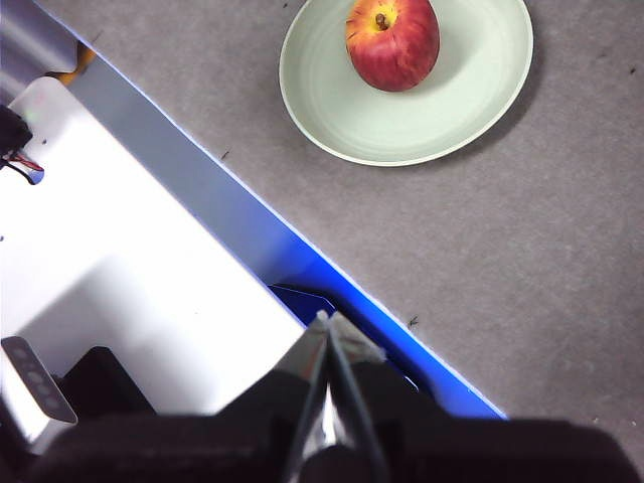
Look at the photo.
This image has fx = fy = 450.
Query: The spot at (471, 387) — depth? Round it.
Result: 12 in
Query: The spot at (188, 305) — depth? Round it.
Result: 15 in
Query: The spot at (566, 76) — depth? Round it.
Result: 14 in
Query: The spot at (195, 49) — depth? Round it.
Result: 18 in
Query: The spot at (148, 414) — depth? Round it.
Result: 14 in
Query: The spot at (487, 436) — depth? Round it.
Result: 2 in
